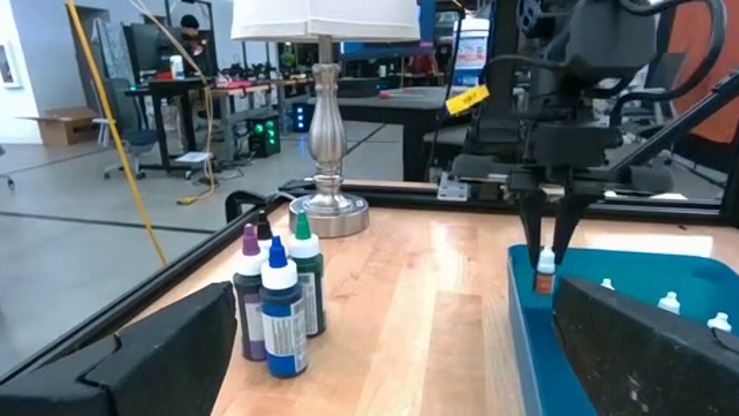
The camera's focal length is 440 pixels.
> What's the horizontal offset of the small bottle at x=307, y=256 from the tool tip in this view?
Left by 5.0 cm.
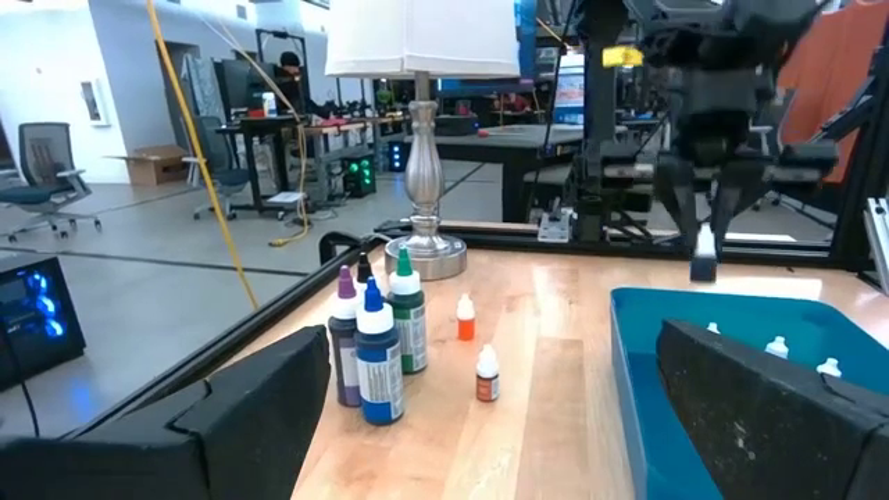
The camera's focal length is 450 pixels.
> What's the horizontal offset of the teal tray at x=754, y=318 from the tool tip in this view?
Right by 26.2 cm.
